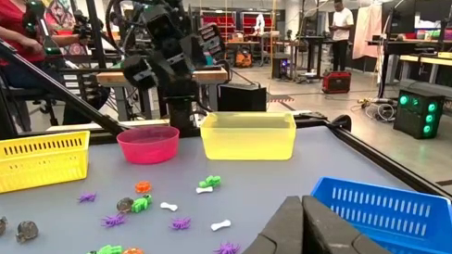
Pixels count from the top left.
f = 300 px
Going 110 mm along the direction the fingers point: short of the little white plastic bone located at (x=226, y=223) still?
yes
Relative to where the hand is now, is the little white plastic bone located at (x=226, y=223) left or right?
left
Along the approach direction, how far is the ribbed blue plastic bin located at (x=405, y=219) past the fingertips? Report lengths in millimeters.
223
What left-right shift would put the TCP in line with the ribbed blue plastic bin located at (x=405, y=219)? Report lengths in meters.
0.152 right
